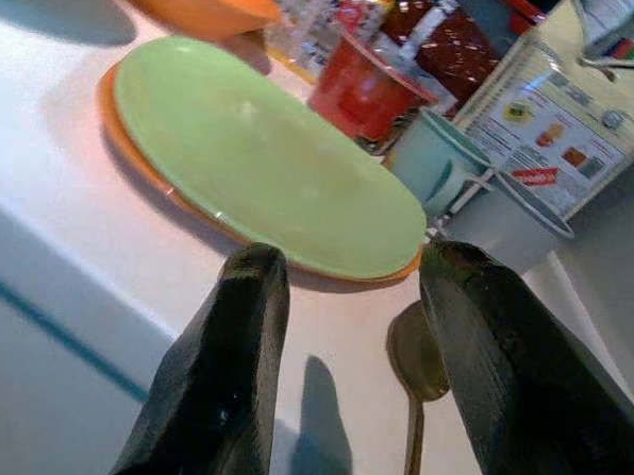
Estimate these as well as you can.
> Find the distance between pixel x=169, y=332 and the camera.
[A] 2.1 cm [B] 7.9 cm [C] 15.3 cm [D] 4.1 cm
C
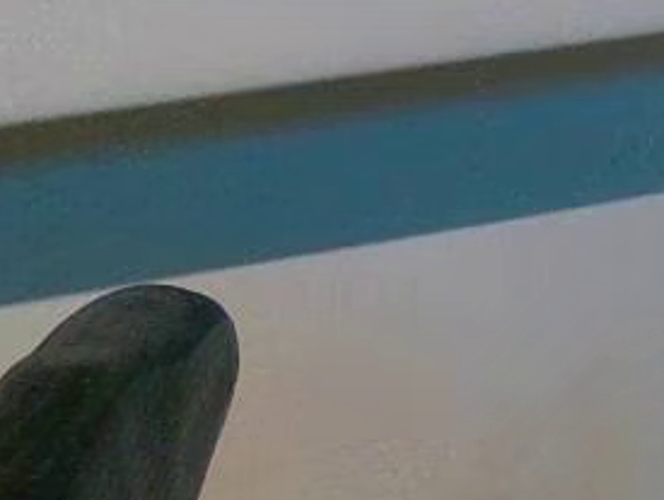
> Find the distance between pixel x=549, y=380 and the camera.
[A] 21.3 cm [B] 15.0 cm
A
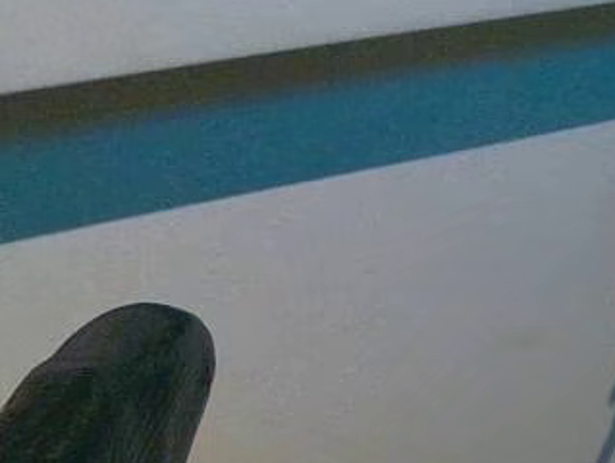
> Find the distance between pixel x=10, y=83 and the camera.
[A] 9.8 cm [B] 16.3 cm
B
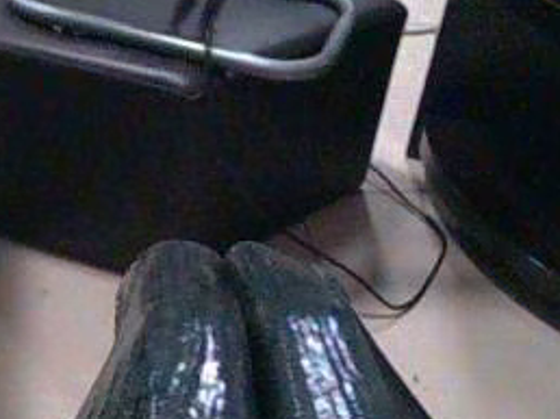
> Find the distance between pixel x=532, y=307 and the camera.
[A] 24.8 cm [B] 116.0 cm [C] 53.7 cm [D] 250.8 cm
B
